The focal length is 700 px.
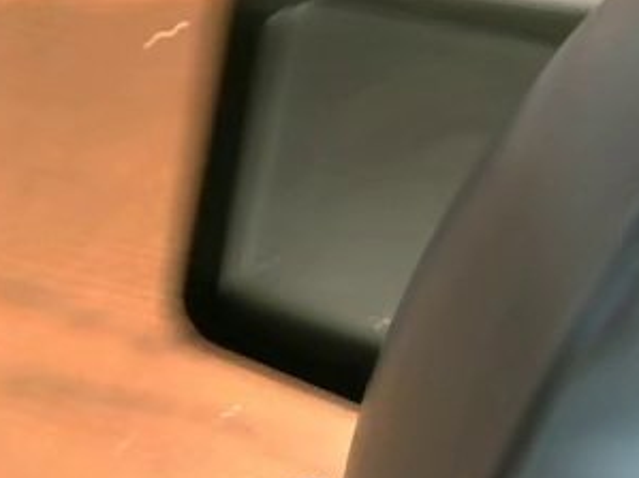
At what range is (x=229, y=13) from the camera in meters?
0.372

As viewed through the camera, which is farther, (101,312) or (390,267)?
(101,312)

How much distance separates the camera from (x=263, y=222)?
1.221 feet

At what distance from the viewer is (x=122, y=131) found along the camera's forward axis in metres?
0.414

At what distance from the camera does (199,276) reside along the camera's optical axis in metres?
0.397

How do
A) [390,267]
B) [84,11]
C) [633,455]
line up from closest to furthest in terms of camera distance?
[633,455] → [390,267] → [84,11]

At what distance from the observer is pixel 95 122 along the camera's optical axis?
1.389 ft

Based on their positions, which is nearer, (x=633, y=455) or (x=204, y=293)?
(x=633, y=455)

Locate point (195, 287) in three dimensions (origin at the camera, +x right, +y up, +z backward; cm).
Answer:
(-7.0, -2.8, -39.9)

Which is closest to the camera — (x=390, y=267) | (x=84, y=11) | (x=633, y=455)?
(x=633, y=455)

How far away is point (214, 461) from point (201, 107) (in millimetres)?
204

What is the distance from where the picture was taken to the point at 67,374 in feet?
1.494

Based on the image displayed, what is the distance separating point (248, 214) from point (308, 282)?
0.050 meters

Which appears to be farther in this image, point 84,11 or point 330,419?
point 84,11

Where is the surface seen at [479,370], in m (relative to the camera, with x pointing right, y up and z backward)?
(0.015, -0.013, -0.065)

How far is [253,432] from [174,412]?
56 mm

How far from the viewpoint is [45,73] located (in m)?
0.439

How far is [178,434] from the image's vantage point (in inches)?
16.42

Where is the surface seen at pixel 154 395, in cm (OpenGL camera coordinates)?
(-10.0, -9.6, -42.3)

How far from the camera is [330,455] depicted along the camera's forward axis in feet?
1.214

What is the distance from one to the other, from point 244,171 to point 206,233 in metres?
0.044

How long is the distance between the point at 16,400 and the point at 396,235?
1.009 feet

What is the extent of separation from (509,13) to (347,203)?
11.5 centimetres
